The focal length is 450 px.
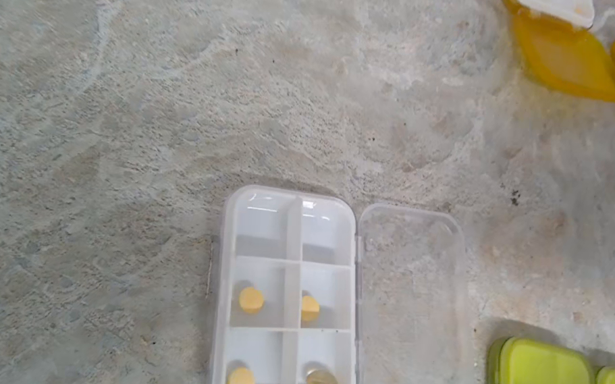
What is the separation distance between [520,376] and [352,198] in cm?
12.5

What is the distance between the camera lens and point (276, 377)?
0.648 ft

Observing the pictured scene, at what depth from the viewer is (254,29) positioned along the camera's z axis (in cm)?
24.2

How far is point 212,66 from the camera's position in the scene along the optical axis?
0.23 meters

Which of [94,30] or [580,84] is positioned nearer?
[94,30]

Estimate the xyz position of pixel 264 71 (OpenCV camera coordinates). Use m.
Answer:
(-0.022, -0.059, 0.238)

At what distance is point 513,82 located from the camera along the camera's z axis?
12.38 inches

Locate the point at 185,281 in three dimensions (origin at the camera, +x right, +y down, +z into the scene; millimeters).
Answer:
(-51, 35, 200)

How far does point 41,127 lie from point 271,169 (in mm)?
98

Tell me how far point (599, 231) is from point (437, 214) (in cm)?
14.7

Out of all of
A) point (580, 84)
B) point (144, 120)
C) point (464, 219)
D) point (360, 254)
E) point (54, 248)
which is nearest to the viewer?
point (54, 248)

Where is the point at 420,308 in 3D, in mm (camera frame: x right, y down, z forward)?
(61, 58, 240)

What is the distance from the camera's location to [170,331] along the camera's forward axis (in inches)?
7.59

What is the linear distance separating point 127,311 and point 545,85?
12.30 inches

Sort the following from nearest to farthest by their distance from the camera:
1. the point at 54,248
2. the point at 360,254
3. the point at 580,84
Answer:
the point at 54,248, the point at 360,254, the point at 580,84

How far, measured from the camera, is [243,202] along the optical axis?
8.16 inches

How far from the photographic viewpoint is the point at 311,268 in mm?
208

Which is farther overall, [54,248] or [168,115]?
[168,115]

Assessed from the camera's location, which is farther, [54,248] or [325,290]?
[325,290]

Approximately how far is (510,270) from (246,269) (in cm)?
16.5

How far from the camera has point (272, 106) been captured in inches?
9.26

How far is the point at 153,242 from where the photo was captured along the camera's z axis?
19.8 centimetres

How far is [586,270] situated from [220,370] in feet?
0.82
